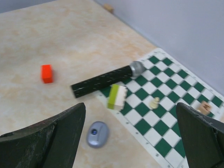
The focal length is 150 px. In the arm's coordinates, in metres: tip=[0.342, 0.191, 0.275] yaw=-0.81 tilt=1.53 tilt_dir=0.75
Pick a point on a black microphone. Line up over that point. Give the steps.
Black microphone: pixel (105, 81)
Where the gripper would land: (109, 161)
Gap right in the picture ≈ -0.033 m
Gap up in the picture ≈ 0.201 m
Picture right, in the arm's axes = (cos(yaw), sin(yaw)) = (cos(-0.81), sin(-0.81)) = (0.689, -0.724)
Picture up, in the arm's axes = (-sin(yaw), cos(yaw)) = (0.724, 0.689)
Move = gap right × picture right + gap up × picture up = -0.033 × (0.689, -0.724) + 0.201 × (0.724, 0.689) = (0.123, 0.162) m
Goal = tip + move = (0.342, 0.191) + (0.123, 0.162) = (0.465, 0.353) m
Length of the move = √(0.123² + 0.162²) = 0.203 m
Already lined up (within 0.02 m)? 0.203 ≥ 0.02, so no
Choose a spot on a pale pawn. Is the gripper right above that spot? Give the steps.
Pale pawn: pixel (155, 102)
Where the gripper would land: (109, 161)
Gap right in the picture ≈ 0.114 m
Gap up in the picture ≈ 0.153 m
Picture right, in the arm's axes = (cos(yaw), sin(yaw)) = (cos(-0.81), sin(-0.81)) = (0.689, -0.724)
Picture up, in the arm's axes = (-sin(yaw), cos(yaw)) = (0.724, 0.689)
Move = gap right × picture right + gap up × picture up = 0.114 × (0.689, -0.724) + 0.153 × (0.724, 0.689) = (0.189, 0.023) m
Goal = tip + move = (0.342, 0.191) + (0.189, 0.023) = (0.531, 0.214) m
Length of the move = √(0.189² + 0.023²) = 0.190 m
Lined up (within 0.02 m)? 0.190 ≥ 0.02, so no
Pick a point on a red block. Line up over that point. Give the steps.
Red block: pixel (46, 73)
Where the gripper would land: (109, 161)
Gap right in the picture ≈ -0.200 m
Gap up in the picture ≈ 0.212 m
Picture right, in the arm's axes = (cos(yaw), sin(yaw)) = (cos(-0.81), sin(-0.81)) = (0.689, -0.724)
Picture up, in the arm's axes = (-sin(yaw), cos(yaw)) = (0.724, 0.689)
Move = gap right × picture right + gap up × picture up = -0.200 × (0.689, -0.724) + 0.212 × (0.724, 0.689) = (0.016, 0.291) m
Goal = tip + move = (0.342, 0.191) + (0.016, 0.291) = (0.358, 0.482) m
Length of the move = √(0.016² + 0.291²) = 0.291 m
Already lined up (within 0.02 m)? 0.291 ≥ 0.02, so no
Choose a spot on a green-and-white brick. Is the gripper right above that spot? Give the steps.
Green-and-white brick: pixel (118, 97)
Where the gripper would land: (109, 161)
Gap right in the picture ≈ 0.005 m
Gap up in the picture ≈ 0.154 m
Picture right, in the arm's axes = (cos(yaw), sin(yaw)) = (cos(-0.81), sin(-0.81)) = (0.689, -0.724)
Picture up, in the arm's axes = (-sin(yaw), cos(yaw)) = (0.724, 0.689)
Move = gap right × picture right + gap up × picture up = 0.005 × (0.689, -0.724) + 0.154 × (0.724, 0.689) = (0.115, 0.102) m
Goal = tip + move = (0.342, 0.191) + (0.115, 0.102) = (0.457, 0.293) m
Length of the move = √(0.115² + 0.102²) = 0.154 m
Lined up (within 0.02 m)? 0.154 ≥ 0.02, so no
